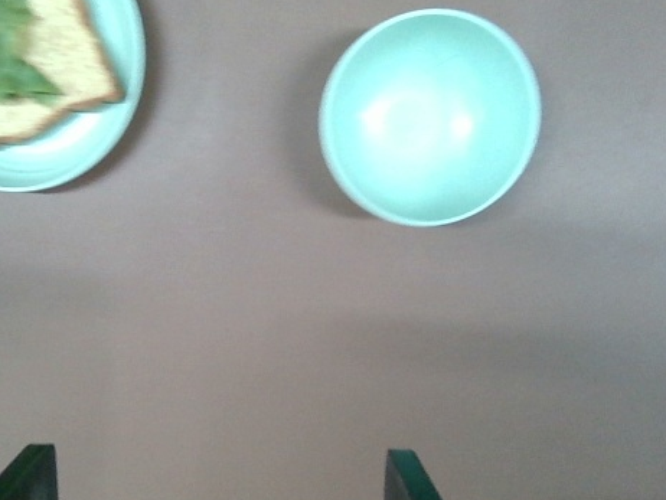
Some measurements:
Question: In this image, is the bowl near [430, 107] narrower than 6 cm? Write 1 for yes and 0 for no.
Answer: 0

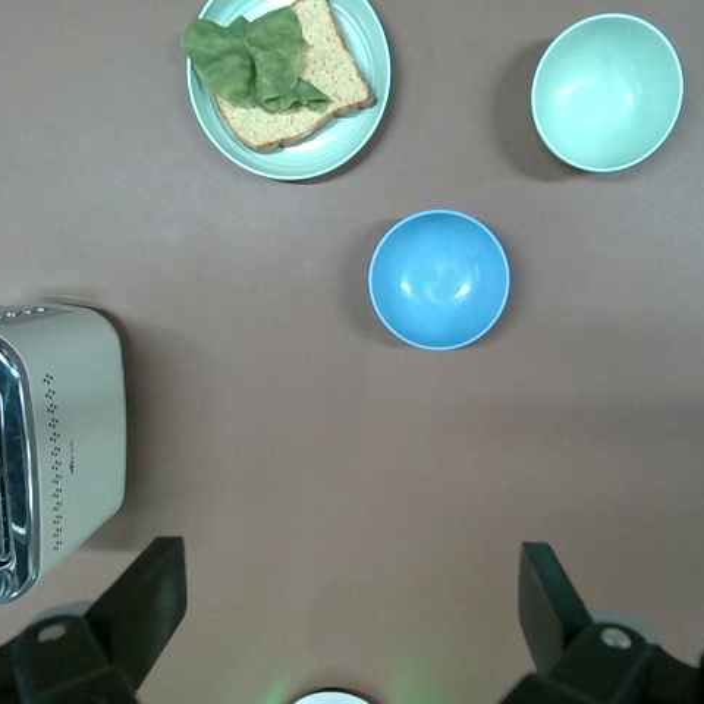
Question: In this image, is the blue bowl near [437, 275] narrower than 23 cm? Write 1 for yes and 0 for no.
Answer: 1

